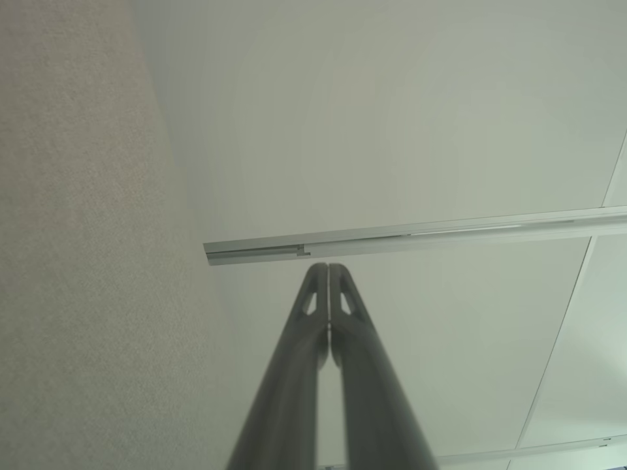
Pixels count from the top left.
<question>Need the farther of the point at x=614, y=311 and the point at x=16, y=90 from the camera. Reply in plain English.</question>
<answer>the point at x=614, y=311</answer>
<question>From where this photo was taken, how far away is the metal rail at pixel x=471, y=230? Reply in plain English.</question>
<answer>Roughly 0.765 m from the viewpoint.</answer>
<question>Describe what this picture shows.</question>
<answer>A gray two-fingered gripper points toward pale, smooth panels divided by a metallic strip, with a beige textured surface on the left.</answer>
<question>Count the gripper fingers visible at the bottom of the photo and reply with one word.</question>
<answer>Two</answer>
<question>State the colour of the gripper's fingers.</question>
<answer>The gripper's fingers are gray.</answer>
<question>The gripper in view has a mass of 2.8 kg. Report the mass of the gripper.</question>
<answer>The gripper has a mass of 2.8 kg.</answer>
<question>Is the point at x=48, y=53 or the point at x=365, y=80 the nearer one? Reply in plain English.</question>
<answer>The point at x=48, y=53 sits closer.</answer>
